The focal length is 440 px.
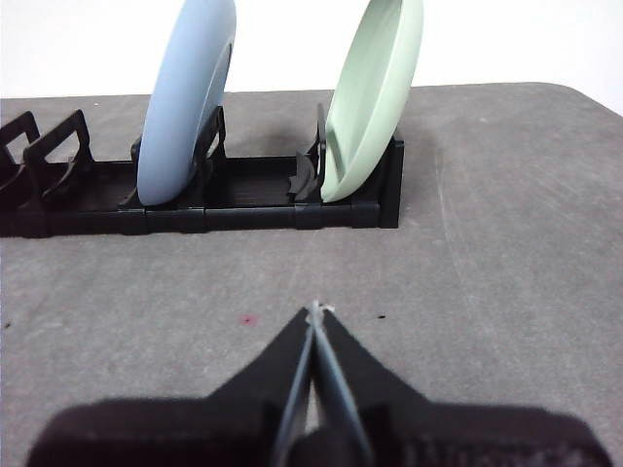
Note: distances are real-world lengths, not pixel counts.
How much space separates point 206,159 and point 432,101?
40.4 cm

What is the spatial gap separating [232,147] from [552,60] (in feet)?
1.734

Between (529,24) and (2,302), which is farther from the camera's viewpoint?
(529,24)

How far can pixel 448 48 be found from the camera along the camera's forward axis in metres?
0.692

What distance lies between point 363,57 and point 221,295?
27.8cm

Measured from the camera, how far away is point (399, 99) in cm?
29.4

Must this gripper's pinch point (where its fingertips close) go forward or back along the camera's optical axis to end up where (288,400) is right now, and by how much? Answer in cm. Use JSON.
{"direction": "back", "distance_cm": 5.2}

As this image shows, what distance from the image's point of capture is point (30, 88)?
0.708 m

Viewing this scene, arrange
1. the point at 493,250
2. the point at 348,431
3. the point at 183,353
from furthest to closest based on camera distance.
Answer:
1. the point at 493,250
2. the point at 183,353
3. the point at 348,431

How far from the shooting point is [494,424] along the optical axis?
56 millimetres

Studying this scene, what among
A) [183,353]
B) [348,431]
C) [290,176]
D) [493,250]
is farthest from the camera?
[290,176]

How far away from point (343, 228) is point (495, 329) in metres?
0.152

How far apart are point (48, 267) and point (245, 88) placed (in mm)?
469

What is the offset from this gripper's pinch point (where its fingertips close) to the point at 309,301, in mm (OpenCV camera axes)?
(-7, 23, 173)

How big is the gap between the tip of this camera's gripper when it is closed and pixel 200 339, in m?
0.169

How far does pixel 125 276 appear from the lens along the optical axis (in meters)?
0.332

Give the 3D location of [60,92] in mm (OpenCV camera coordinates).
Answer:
(-419, -226, 715)

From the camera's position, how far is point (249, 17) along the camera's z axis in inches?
26.08

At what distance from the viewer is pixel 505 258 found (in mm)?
342

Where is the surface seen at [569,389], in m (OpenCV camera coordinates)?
(0.139, 0.087, 0.244)

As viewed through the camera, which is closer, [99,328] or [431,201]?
[99,328]

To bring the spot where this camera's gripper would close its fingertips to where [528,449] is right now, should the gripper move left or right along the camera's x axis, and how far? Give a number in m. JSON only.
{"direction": "right", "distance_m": 0.026}

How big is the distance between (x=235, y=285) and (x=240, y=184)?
15.5 cm

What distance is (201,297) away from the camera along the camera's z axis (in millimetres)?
312

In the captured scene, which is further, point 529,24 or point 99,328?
point 529,24

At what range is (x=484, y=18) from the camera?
2.190 ft

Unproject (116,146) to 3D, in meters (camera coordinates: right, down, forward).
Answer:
(-0.250, -0.106, 0.544)
